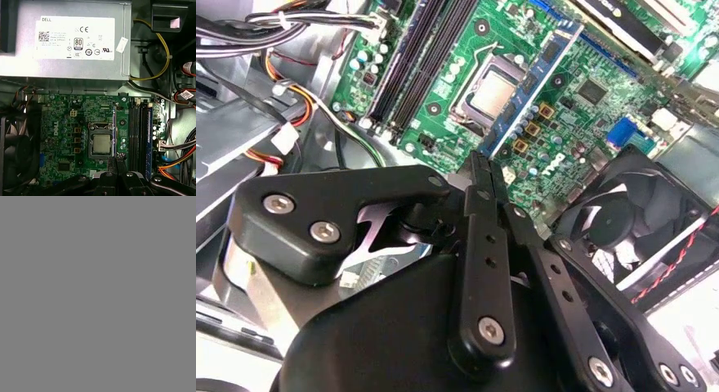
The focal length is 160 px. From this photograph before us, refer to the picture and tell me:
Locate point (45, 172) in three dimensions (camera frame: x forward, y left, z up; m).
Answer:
(0.297, 0.096, -0.136)

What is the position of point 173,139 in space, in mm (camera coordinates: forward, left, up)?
(307, -147, -82)

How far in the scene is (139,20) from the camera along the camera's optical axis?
0.728 ft

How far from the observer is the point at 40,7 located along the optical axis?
0.162 m

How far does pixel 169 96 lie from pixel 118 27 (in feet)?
0.654

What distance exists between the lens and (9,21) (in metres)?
0.162

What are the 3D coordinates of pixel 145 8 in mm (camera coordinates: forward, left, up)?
(186, -55, 105)

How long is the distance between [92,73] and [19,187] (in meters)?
0.164

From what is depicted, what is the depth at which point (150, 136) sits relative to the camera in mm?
272

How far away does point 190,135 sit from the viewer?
0.251 metres

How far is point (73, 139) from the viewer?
29.9 cm

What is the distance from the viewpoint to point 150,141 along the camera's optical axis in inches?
10.57

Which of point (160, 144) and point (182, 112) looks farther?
point (182, 112)

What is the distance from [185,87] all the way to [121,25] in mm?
208

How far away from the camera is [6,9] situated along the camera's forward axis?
161 mm

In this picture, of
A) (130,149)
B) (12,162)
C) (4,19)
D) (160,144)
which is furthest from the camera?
(130,149)

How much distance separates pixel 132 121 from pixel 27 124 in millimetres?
173

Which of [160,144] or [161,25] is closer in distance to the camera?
[161,25]

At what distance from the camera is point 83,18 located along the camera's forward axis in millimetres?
161

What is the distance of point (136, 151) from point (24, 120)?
195mm

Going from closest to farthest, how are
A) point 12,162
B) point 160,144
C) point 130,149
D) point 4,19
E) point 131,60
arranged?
point 4,19, point 12,162, point 160,144, point 130,149, point 131,60

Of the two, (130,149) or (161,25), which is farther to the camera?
(130,149)

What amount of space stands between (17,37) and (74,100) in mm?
149
